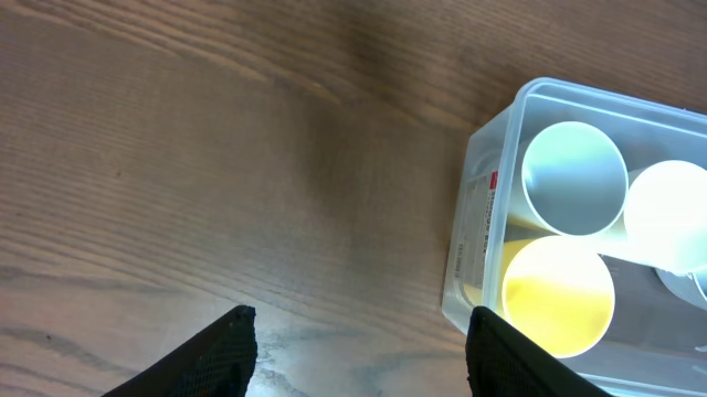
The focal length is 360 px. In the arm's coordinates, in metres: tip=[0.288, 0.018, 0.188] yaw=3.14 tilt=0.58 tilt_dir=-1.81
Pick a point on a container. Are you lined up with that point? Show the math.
Container: pixel (646, 360)
Where the gripper would land: (316, 267)
Error right in the picture ≈ 0.300 m
Error up in the picture ≈ -0.085 m
Picture right, in the arm's axes = (cos(yaw), sin(yaw)) = (cos(3.14), sin(3.14)) = (-1.000, 0.002)
Picture up, in the arm's axes = (-sin(yaw), cos(yaw)) = (-0.002, -1.000)
Move = error right · picture right + error up · picture up = 0.300 · (-1.000, 0.002) + (-0.085) · (-0.002, -1.000) = (-0.300, 0.086) m
Goal = tip + move = (0.288, 0.018) + (-0.300, 0.086) = (-0.012, 0.104) m
Length of the move = √((-0.300)² + 0.086²) = 0.312 m
Lined up (within 0.02 m)? 0.312 ≥ 0.02, so no
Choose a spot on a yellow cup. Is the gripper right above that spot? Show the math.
Yellow cup: pixel (556, 297)
Where the gripper would land: (316, 267)
Error right in the picture ≈ 0.160 m
Error up in the picture ≈ -0.016 m
Picture right, in the arm's axes = (cos(yaw), sin(yaw)) = (cos(3.14), sin(3.14)) = (-1.000, 0.002)
Picture up, in the arm's axes = (-sin(yaw), cos(yaw)) = (-0.002, -1.000)
Move = error right · picture right + error up · picture up = 0.160 · (-1.000, 0.002) + (-0.016) · (-0.002, -1.000) = (-0.160, 0.016) m
Goal = tip + move = (0.288, 0.018) + (-0.160, 0.016) = (0.128, 0.034) m
Length of the move = √((-0.160)² + 0.016²) = 0.161 m
Lined up (within 0.02 m)? 0.161 ≥ 0.02, so no
